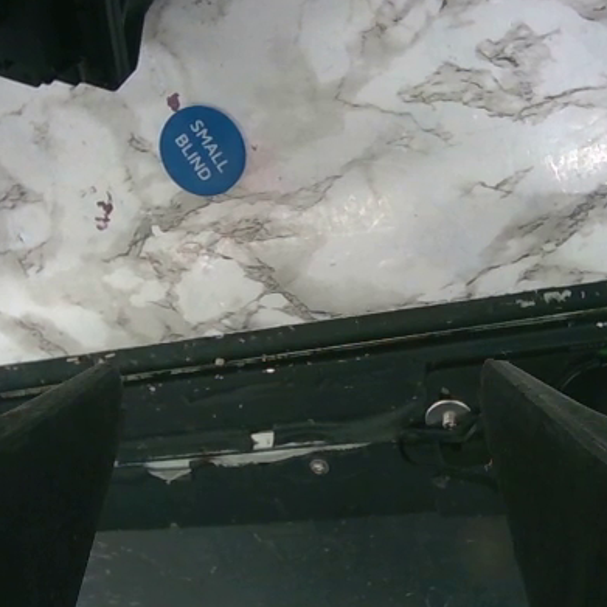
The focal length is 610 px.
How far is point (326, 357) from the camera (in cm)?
37.6
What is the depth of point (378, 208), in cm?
32.8
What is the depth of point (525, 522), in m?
0.117
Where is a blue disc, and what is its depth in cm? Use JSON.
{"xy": [204, 152], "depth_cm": 33.2}
